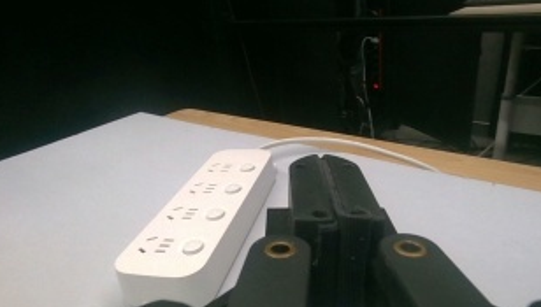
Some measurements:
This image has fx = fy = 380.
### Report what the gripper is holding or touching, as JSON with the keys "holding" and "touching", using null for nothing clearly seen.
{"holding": null, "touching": null}

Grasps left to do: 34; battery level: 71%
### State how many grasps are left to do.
34 grasps

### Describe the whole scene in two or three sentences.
A white power strip with four outlets, each beside a round button, lies on a pale tabletop with a wooden-coloured edge, and its white cable runs off behind the black gripper. The gripper's jaws reach in from the bottom of the view. The background is dark, with a small red light and some pole-like shapes towards the right.

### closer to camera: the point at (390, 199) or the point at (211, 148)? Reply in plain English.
The nearer one is the point at (390, 199).

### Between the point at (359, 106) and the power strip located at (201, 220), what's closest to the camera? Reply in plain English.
The power strip located at (201, 220) is the nearer one.

